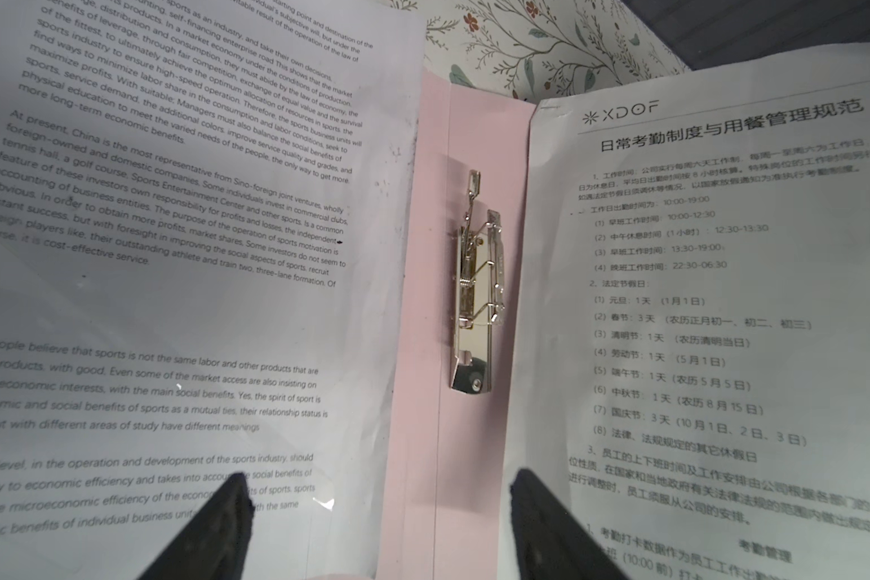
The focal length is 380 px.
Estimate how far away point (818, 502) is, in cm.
16.1
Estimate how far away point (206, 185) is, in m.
0.181
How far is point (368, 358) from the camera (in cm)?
20.7
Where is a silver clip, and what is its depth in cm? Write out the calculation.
Position in the image: (478, 271)
Edge pixels: (456, 281), (503, 283)
Apparent span = √((503 − 456)² + (283 − 281)²) = 47 px
Physical span ≈ 3.1 cm
Distance = focal length × physical span / apparent span = 380 × 3.1 / 47 = 25.1 cm
